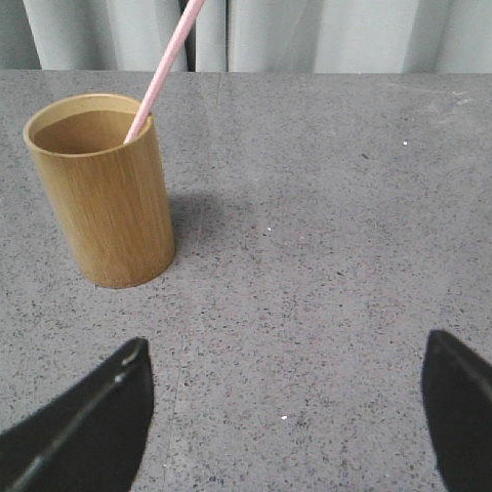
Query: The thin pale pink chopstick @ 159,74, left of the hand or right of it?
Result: Left
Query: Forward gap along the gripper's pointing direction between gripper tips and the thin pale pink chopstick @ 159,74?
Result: 24.7cm
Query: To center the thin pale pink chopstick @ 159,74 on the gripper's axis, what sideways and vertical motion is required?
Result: 8.8cm left, 5.2cm up
